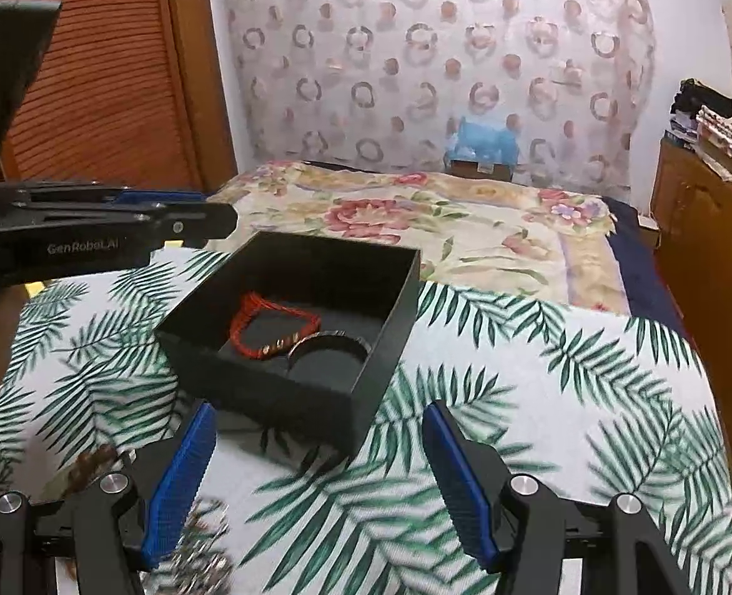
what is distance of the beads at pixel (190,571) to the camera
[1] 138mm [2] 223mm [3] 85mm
[1]
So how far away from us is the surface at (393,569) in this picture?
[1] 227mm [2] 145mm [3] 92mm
[2]
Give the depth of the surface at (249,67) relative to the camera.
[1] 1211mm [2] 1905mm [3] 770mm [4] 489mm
[2]
